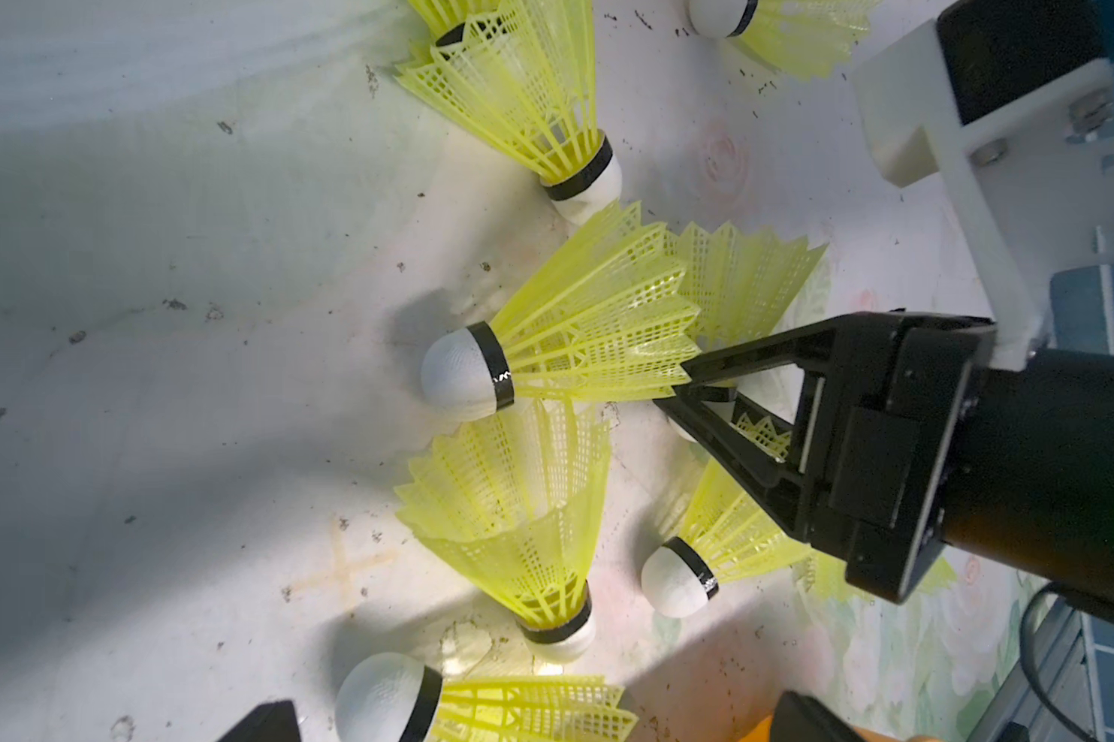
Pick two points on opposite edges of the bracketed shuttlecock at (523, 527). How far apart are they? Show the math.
Real span ≈ 5.8 cm
Opposite edges: (397, 516), (597, 534)
Apparent span = sqrt((597 - 397)^2 + (534 - 516)^2) = 201 px
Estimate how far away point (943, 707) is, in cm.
36.1
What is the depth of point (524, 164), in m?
0.177
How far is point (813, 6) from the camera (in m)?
0.227
